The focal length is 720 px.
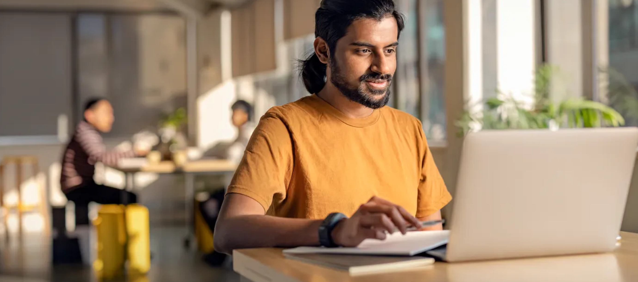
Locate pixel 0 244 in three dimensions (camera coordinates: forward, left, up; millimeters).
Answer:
(7796, 3469, -1122)

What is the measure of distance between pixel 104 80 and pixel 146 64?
60 centimetres

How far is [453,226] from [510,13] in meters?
3.99

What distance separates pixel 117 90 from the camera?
9.80m

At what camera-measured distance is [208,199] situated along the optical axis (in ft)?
21.1

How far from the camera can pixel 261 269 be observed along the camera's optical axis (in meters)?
1.26

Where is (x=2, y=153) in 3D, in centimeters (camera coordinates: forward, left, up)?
(920, 407, -16)

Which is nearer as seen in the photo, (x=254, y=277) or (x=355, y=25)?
(x=254, y=277)

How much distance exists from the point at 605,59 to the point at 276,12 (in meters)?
4.97

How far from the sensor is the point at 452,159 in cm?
507

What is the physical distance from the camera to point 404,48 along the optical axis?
20.2ft

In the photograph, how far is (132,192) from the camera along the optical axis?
21.0ft

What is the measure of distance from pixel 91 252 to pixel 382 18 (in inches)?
207

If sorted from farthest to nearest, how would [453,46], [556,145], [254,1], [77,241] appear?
[254,1] → [77,241] → [453,46] → [556,145]

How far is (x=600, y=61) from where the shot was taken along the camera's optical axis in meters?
4.17

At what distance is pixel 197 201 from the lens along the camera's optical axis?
24.5ft

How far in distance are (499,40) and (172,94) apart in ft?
20.0

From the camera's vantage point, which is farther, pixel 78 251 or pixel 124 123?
pixel 124 123

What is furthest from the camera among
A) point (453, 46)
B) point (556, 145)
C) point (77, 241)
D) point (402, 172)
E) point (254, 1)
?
point (254, 1)

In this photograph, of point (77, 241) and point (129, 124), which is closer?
point (77, 241)

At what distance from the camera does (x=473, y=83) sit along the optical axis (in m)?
4.91

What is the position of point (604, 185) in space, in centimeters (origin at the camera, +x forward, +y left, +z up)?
(127, -51, -8)

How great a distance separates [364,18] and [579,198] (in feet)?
2.67
